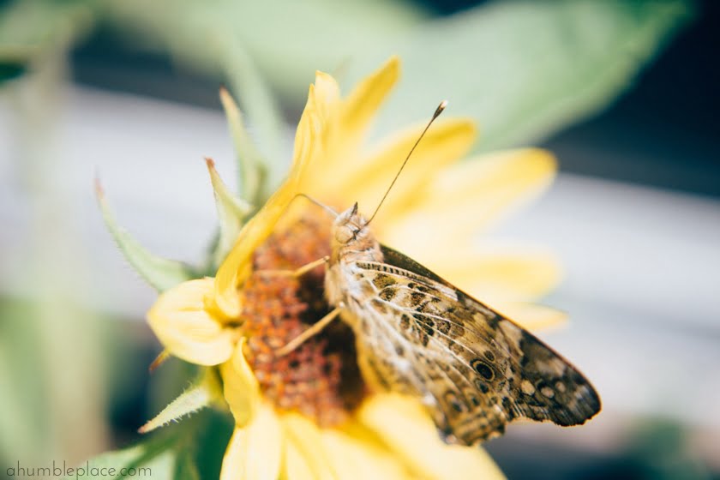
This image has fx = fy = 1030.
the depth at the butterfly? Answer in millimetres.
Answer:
135
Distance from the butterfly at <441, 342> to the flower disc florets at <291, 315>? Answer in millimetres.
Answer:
24
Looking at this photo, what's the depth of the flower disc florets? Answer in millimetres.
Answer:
147
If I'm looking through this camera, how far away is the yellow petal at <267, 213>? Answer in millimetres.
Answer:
121
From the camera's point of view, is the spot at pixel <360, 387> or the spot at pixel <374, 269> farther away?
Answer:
spot at pixel <360, 387>
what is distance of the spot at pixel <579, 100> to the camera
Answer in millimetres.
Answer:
151
